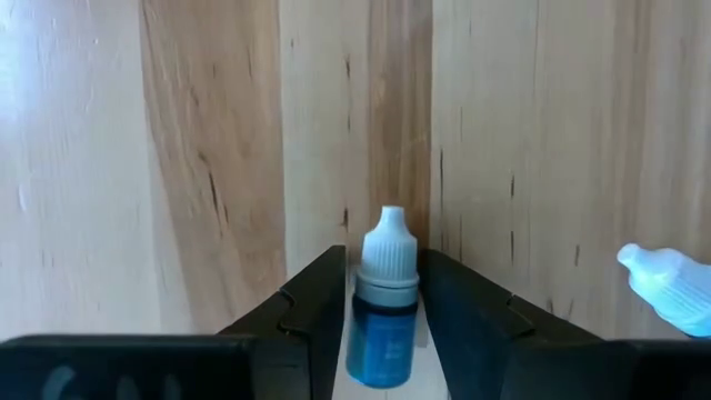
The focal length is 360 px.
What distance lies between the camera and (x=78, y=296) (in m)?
0.114

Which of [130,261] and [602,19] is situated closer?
[602,19]

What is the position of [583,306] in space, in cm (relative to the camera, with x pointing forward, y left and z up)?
(9.8, -6.2, -2.8)

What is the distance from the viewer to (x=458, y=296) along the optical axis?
7.9 centimetres

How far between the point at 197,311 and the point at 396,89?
88mm

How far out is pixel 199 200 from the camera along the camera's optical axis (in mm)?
105

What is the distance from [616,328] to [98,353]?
117 mm

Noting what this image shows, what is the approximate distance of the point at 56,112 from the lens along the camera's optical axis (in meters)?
0.106

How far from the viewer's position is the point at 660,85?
89 millimetres

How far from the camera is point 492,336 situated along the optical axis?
65 mm

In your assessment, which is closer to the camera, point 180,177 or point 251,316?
point 251,316

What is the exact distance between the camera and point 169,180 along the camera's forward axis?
0.346 ft

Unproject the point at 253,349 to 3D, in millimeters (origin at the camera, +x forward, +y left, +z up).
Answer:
(34, 10, -14)

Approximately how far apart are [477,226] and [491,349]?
3.9 cm

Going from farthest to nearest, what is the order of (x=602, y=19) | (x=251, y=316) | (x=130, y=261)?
(x=130, y=261) > (x=602, y=19) > (x=251, y=316)

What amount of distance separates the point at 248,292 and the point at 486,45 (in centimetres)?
9.5

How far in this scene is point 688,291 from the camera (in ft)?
0.277

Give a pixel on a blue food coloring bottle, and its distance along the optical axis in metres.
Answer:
(382,317), 0.086 metres
